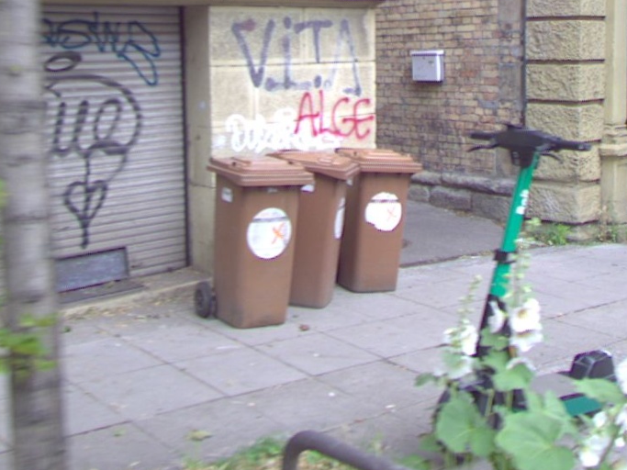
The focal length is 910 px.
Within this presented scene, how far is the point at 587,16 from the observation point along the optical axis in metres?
8.34

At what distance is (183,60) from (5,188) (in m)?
1.41

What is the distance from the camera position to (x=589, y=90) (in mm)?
8532

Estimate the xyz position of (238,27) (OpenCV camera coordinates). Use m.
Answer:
(-0.49, -1.29, 5.78)

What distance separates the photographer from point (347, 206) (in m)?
5.82

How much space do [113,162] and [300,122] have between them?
1.34 m

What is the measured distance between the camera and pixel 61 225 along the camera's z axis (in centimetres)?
548

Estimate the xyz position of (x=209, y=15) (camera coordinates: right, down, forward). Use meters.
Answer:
(-0.67, -1.34, 5.67)

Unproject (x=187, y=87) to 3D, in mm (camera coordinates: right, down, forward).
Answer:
(-829, -932, 5905)

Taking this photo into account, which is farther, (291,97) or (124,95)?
(291,97)

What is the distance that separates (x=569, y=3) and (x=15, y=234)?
558 centimetres

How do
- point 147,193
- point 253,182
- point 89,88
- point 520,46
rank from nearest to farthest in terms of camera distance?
point 253,182
point 89,88
point 147,193
point 520,46

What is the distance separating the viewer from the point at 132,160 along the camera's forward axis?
18.9ft

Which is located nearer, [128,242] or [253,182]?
[253,182]

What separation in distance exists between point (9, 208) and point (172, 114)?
3.98ft

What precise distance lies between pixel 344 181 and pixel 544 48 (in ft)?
12.6

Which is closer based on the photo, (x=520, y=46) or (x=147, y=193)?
(x=147, y=193)

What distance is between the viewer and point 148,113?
5.77 meters

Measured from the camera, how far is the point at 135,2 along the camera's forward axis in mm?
5588

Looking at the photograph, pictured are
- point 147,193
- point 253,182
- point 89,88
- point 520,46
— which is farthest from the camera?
point 520,46

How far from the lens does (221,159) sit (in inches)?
205

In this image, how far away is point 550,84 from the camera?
343 inches

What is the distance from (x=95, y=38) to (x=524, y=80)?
5012 millimetres
